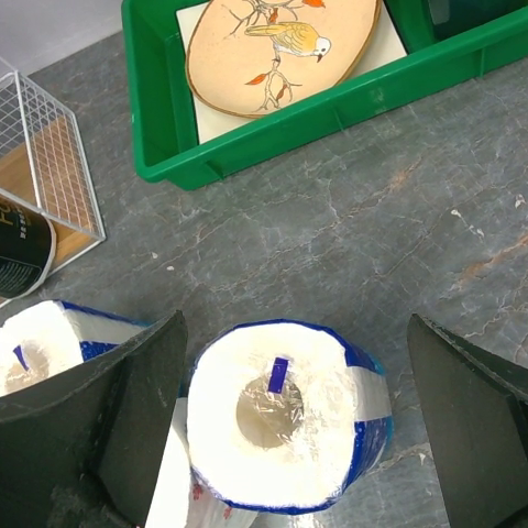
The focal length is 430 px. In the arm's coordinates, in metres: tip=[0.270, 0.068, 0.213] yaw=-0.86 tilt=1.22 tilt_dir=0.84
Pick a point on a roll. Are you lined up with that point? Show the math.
Roll: at (289, 409)
Where the gripper would land if it went straight down: (358, 357)
Error right in the image ≈ -0.037 m
Error up in the image ≈ -0.028 m
Image right, in the arm's axes = (cos(yaw), sin(yaw)) = (cos(-0.86), sin(-0.86)) = (0.652, -0.758)
Image up, in the arm's axes = (-sin(yaw), cos(yaw)) = (0.758, 0.652)
Move = error right * image right + error up * image up = -0.037 * (0.652, -0.758) + (-0.028) * (0.758, 0.652) = (-0.045, 0.010) m
Target = tip + move = (0.270, 0.068) + (-0.045, 0.010) = (0.225, 0.078) m
Length of the move = sqrt((-0.045)^2 + 0.010^2) = 0.046 m
Lined up (within 0.02 m)? 0.046 >= 0.02, so no
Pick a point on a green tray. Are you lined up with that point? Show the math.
Green tray: at (177, 138)
Where the gripper would land if it went straight down: (358, 357)
Error right in the image ≈ -0.203 m
Error up in the image ≈ 0.250 m
Image right, in the arm's axes = (cos(yaw), sin(yaw)) = (cos(-0.86), sin(-0.86)) = (0.652, -0.758)
Image up, in the arm's axes = (-sin(yaw), cos(yaw)) = (0.758, 0.652)
Move = error right * image right + error up * image up = -0.203 * (0.652, -0.758) + 0.250 * (0.758, 0.652) = (0.057, 0.317) m
Target = tip + move = (0.270, 0.068) + (0.057, 0.317) = (0.327, 0.385) m
Length of the move = sqrt(0.057^2 + 0.317^2) = 0.322 m
Lined up (within 0.02 m)? 0.322 >= 0.02, so no
